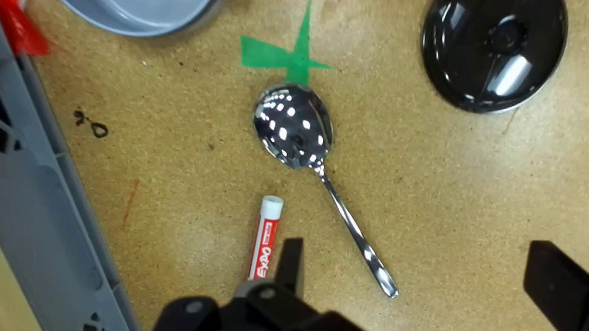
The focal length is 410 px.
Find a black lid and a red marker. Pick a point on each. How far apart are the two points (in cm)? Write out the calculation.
Black lid: at (494, 40), depth ≈ 33.2 cm
Red marker: at (272, 203), depth ≈ 36.2 cm
Gap across the image ≈ 22.7 cm
Depth gap = 36.2 - 33.2 = 3.0 cm
Distance = √(gap across the image² + depth gap²) = √(22.7² + 3.0²) = 22.9 cm
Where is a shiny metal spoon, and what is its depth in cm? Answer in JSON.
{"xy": [292, 122], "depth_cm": 32.8}
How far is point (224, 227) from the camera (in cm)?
38.5
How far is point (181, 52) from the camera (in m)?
0.333
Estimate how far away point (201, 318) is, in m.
0.102
